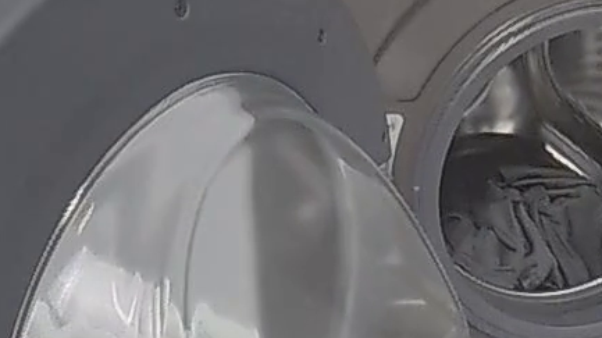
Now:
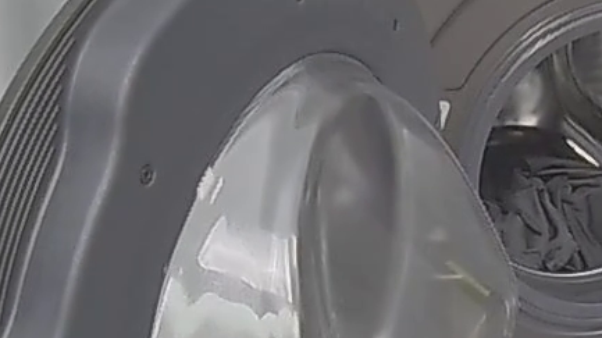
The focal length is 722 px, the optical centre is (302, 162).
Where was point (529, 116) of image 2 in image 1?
[504, 122]
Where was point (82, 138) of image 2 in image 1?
out of view
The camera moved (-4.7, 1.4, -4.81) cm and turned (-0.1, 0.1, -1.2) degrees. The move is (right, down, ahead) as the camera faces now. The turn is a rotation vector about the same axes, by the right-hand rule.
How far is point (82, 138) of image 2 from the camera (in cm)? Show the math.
In image 1: out of view, so can't triangulate
Depth ≈ 25.5 cm
